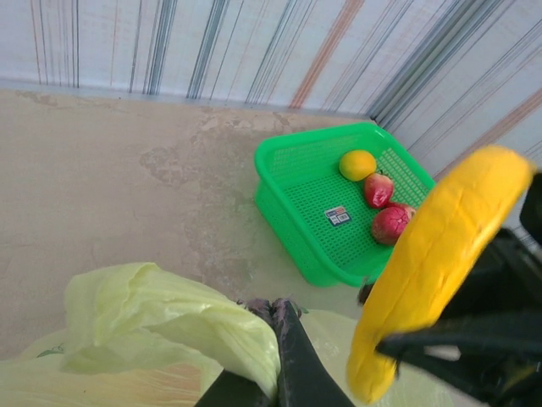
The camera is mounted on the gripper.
Any idea how wide the lemon at pixel <358, 164> is? about 7.5 centimeters
Distance from the basket at pixel <303, 190> to the lemon at pixel <358, 164>? about 13.4 centimeters
How long is it, the banana? about 15.7 centimeters
How far is the banana at pixel <466, 209> to the red fruit at pixel <378, 186>? about 53.3 centimeters
